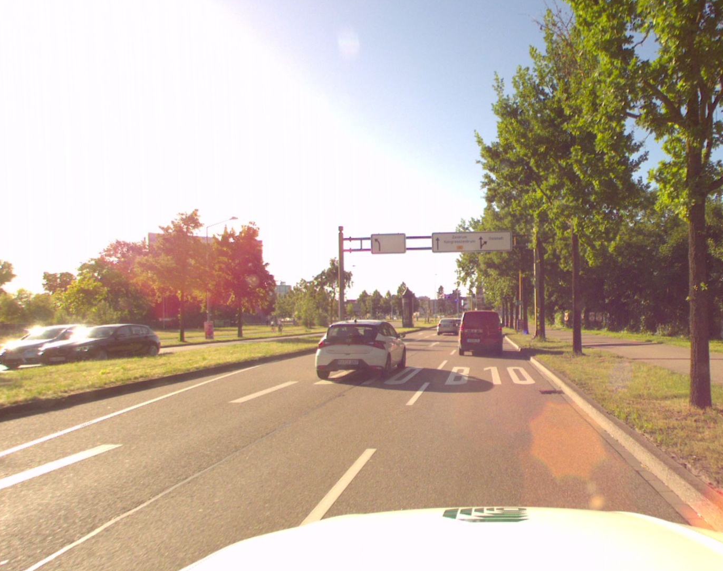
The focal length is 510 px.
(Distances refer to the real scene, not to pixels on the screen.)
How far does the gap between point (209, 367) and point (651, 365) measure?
38.3 ft

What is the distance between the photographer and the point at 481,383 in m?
11.0

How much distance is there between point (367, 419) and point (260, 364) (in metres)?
9.88

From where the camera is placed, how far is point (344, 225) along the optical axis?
110 ft

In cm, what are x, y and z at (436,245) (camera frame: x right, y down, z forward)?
(487, -245, 3199)

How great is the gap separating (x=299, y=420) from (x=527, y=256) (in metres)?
30.9

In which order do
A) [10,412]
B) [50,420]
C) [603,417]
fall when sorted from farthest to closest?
[10,412] → [50,420] → [603,417]

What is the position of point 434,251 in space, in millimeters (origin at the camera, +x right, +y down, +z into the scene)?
(4755, -2100, 32060)

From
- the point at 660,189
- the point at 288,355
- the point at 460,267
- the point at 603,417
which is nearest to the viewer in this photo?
the point at 603,417

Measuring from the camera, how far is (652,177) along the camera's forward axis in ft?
25.3

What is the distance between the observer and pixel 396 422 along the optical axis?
7291mm

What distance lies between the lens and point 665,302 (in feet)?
108

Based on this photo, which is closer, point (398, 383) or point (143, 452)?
point (143, 452)

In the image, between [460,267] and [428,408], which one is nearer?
[428,408]

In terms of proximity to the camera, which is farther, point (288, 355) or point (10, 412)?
point (288, 355)

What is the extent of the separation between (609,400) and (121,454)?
6.45m

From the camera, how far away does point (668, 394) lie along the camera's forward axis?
777cm

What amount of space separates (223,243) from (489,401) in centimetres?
4631

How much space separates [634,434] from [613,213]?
11.6 m

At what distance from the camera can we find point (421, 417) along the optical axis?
7.49 metres

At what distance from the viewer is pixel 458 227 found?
38.2 meters

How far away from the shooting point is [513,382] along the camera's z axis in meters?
10.9

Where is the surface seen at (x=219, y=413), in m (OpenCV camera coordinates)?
(-2.10, 1.99, 8.61)
